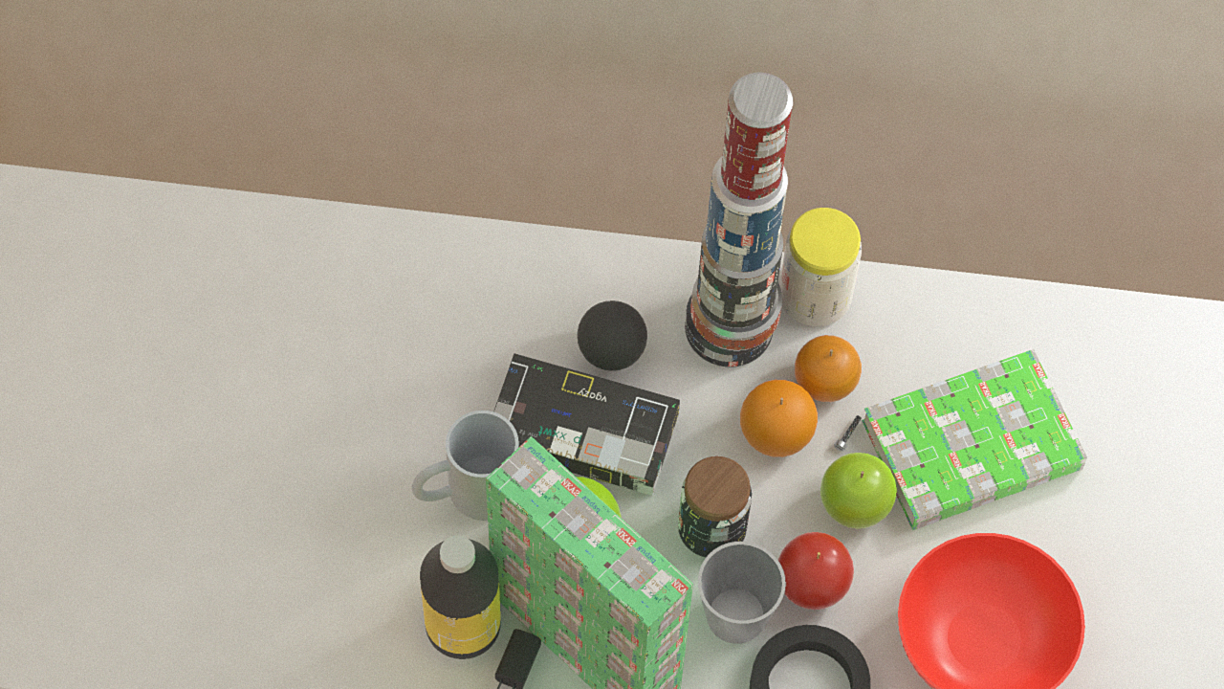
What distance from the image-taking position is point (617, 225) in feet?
10.79

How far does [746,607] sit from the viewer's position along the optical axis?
271.7 centimetres

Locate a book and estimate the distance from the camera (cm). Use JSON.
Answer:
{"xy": [973, 438], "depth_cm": 276.9}

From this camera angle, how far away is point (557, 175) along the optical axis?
320.2cm

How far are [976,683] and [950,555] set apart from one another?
0.12 m

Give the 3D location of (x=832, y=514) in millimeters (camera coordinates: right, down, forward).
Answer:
(203, 156, 2726)

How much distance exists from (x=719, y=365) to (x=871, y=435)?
6.27 inches

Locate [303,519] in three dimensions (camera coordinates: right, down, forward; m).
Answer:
(-0.286, 0.162, 2.751)

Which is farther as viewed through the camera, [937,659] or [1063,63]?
[1063,63]

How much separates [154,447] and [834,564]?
2.122ft

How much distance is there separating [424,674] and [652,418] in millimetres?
319

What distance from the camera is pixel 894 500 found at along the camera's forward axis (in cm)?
273.0

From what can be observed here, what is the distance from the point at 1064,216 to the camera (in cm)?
315.2

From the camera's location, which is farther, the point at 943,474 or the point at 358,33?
the point at 358,33

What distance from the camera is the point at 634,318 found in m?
2.78

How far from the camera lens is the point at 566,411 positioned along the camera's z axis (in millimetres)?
2765

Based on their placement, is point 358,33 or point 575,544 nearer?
point 575,544

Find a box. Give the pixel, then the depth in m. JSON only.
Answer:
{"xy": [584, 576], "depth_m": 2.455}

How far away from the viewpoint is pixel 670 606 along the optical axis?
2.43 meters
